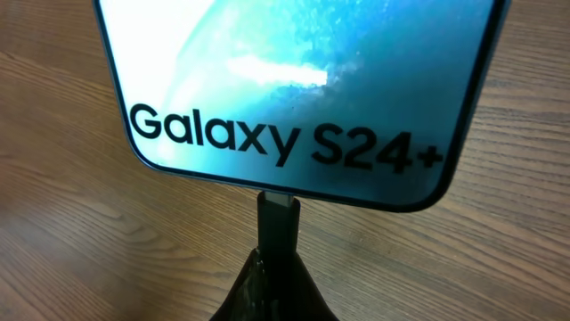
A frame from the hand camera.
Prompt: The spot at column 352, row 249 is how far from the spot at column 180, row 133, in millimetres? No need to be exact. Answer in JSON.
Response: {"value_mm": 268}

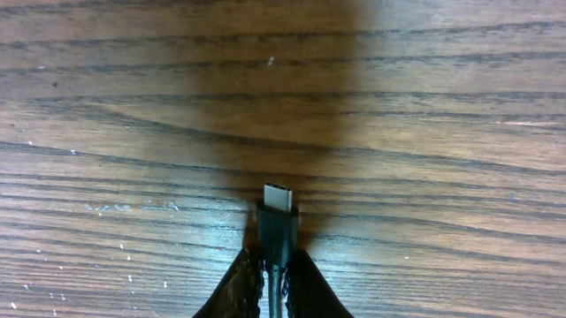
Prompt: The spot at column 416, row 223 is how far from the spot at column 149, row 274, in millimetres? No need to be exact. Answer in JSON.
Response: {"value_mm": 92}

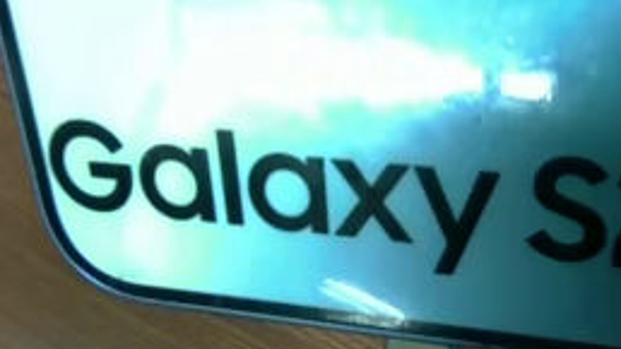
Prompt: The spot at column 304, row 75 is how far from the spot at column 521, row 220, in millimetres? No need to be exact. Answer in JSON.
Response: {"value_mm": 21}

